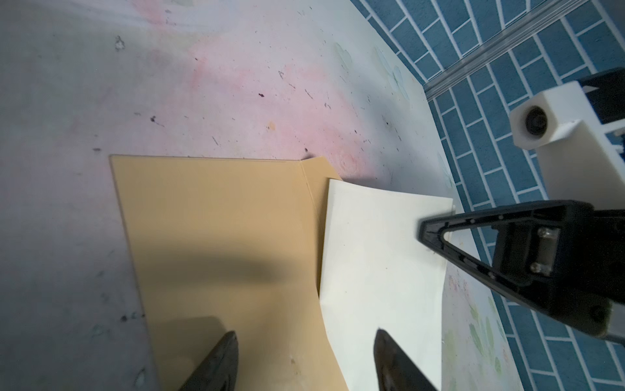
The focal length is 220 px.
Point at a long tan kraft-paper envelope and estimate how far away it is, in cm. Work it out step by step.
Location: (224, 222)
Edges: (137, 276), (319, 270)
Apparent size = √((319 - 137)² + (276 - 270)²) = 182 px
Actual size ≈ 9.7 cm
Depth = focal length · actual size / apparent size = 220 · 9.7 / 182 = 11.7 cm
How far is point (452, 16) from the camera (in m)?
0.447
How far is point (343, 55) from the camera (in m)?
0.279
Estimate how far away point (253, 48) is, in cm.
16.7
